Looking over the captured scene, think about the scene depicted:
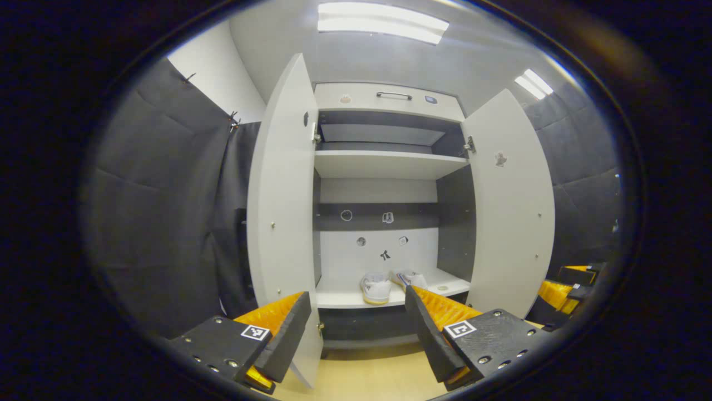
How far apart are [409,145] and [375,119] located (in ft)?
1.054

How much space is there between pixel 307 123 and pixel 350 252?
1.941 ft

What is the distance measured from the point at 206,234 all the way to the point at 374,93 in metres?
1.227

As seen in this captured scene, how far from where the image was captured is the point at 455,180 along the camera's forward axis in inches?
25.14

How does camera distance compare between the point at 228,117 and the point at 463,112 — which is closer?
the point at 463,112

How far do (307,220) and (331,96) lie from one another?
0.477 metres

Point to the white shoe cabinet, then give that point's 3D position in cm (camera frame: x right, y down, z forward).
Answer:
(384, 164), at (9.7, -14.4, 58.4)

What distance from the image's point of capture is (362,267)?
745mm

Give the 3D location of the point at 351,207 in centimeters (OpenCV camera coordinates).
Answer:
(-1.8, 2.5, 74.7)

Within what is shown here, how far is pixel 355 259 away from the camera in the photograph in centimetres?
74.2

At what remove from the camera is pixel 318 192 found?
0.700 meters

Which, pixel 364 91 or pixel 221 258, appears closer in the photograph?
pixel 364 91

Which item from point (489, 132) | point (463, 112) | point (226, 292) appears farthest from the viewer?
point (226, 292)

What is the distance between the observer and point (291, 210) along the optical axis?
0.303m

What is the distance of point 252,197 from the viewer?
0.182 meters

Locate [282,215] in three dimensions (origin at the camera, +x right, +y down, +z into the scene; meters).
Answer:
(-0.113, 0.023, 0.260)

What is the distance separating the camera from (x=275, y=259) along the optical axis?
0.713 ft

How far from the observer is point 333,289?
1.960ft
